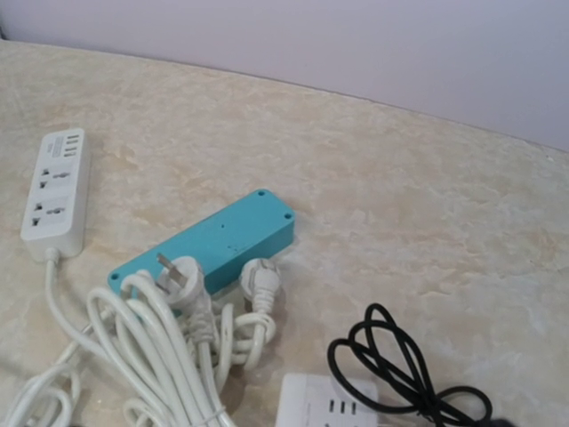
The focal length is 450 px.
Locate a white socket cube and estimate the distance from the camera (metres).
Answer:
[324, 405], 0.245 metres

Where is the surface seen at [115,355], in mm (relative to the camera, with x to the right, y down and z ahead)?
(-99, 85, 257)

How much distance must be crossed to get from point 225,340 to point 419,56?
391 mm

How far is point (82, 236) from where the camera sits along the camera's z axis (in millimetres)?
394

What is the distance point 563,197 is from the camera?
44.4cm

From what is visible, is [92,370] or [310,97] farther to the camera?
[310,97]

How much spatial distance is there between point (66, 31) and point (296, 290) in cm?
59.5

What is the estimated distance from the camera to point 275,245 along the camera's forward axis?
38.1cm

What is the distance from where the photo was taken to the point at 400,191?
0.447m

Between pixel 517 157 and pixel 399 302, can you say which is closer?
pixel 399 302

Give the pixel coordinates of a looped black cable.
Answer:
(400, 374)

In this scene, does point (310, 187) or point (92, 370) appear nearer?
point (92, 370)

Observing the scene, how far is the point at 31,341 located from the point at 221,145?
0.278 meters

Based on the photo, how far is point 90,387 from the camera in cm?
30.5

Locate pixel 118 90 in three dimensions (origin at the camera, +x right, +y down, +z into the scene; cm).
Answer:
(-21.7, -16.6, 57.9)

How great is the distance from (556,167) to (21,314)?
57.2 centimetres

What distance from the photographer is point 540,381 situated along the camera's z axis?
0.307 metres

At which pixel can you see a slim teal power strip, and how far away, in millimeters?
(223, 240), 362 millimeters

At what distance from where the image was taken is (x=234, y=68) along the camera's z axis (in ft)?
1.988

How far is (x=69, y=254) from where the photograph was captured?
15.08 inches
